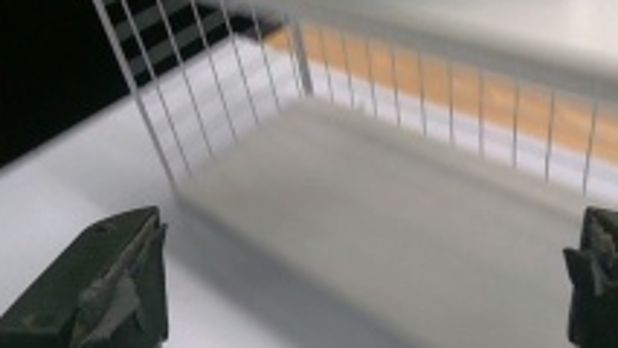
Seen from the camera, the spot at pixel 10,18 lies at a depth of 0.672 meters.
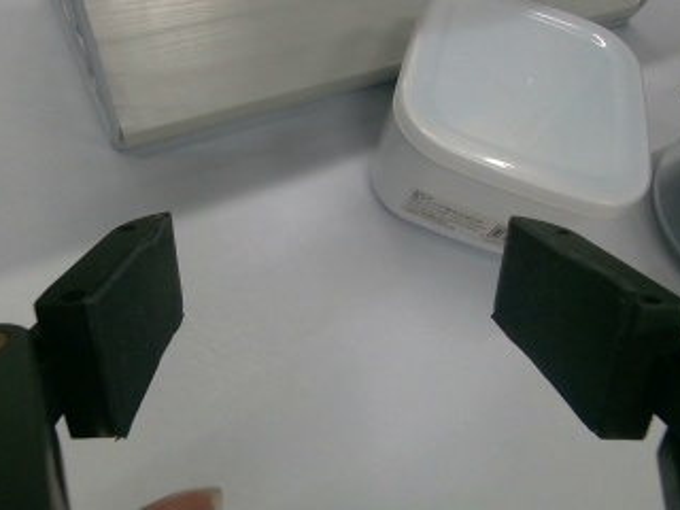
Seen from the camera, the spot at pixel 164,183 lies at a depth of 0.222 meters.
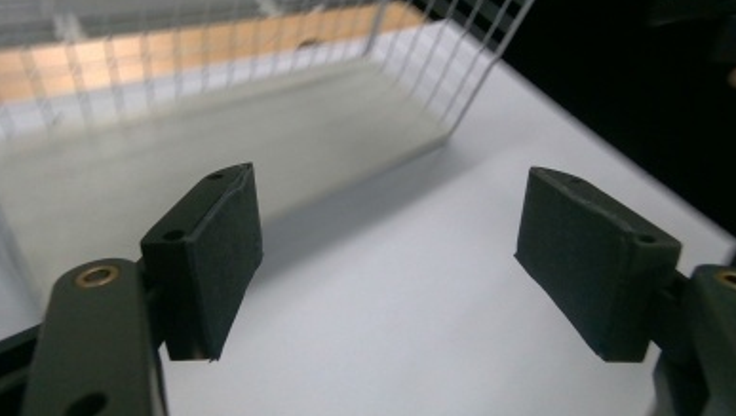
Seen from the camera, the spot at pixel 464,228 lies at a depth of 0.393 meters.
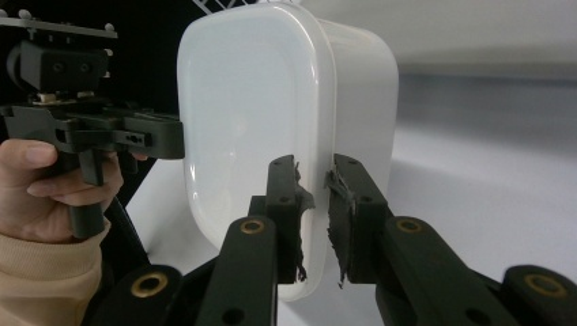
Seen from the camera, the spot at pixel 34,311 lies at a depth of 0.266 meters.
